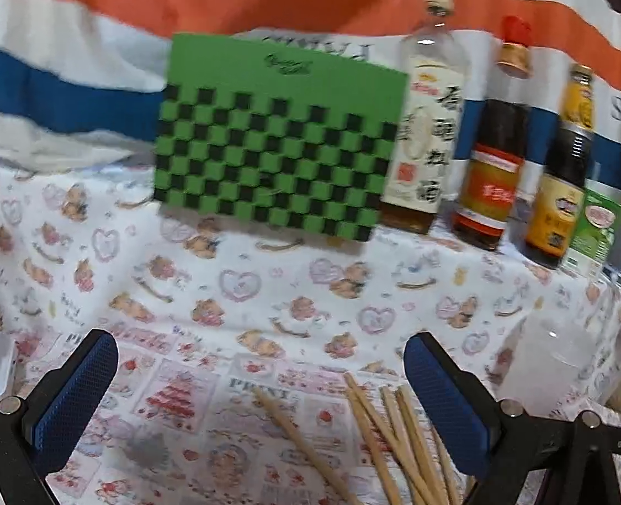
The estimated depth of pixel (334, 16) from the camera is 0.302 m.
The estimated depth of pixel (424, 348) from the camera is 0.099 m.
The distance between the lens and pixel (362, 287) is 0.303 m.
The camera sees pixel (362, 417) at a depth of 0.269 m.
